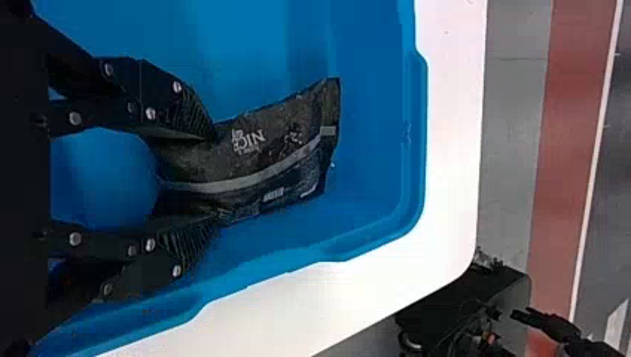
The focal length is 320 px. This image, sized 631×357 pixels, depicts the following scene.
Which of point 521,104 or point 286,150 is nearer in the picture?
point 286,150

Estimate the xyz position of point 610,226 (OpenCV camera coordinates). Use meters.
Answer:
(2.691, 0.463, 2.973)

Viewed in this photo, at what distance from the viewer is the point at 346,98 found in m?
0.254

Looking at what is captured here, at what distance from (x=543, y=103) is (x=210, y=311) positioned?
2362 mm

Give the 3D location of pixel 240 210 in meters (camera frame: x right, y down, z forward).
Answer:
(-0.054, 0.022, 0.216)

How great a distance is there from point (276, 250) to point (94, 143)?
0.125 meters

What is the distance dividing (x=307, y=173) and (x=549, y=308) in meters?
3.164

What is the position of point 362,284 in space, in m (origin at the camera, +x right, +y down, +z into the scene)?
(0.044, 0.113, 0.337)

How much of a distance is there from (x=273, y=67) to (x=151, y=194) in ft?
0.410

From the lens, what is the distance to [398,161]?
230 millimetres

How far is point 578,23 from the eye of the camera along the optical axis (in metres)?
2.015

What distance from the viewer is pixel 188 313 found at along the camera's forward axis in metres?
0.167

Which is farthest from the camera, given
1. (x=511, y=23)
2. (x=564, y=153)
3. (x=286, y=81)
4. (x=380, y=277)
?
(x=564, y=153)

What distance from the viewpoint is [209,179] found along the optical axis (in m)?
0.195

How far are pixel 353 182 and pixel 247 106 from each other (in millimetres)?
102

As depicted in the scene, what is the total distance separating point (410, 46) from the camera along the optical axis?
21.2 cm

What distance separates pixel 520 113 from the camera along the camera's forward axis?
1813 millimetres

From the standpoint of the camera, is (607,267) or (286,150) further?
(607,267)

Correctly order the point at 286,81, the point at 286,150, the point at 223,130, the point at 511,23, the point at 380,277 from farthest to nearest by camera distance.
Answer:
the point at 511,23 > the point at 380,277 > the point at 286,81 > the point at 286,150 > the point at 223,130

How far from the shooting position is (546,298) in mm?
2502

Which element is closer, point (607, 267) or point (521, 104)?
point (521, 104)

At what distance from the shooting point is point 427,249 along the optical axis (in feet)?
1.256

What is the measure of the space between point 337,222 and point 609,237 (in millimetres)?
3911
